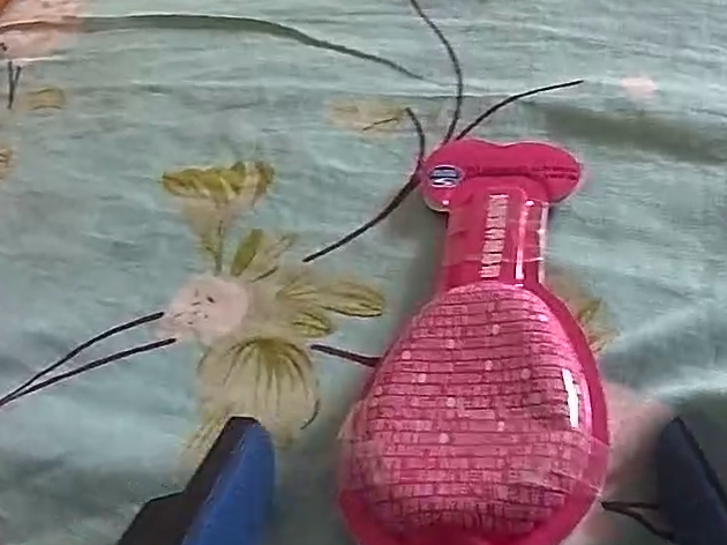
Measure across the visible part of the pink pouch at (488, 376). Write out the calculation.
Actual size ~ 3.7 cm
Edge pixels: (376, 370), (599, 382)
Size in pixels = sqrt((599 - 376)**2 + (382 - 370)**2) = 223 px
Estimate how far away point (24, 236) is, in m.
0.171
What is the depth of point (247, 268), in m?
0.155
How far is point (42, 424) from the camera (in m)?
0.132
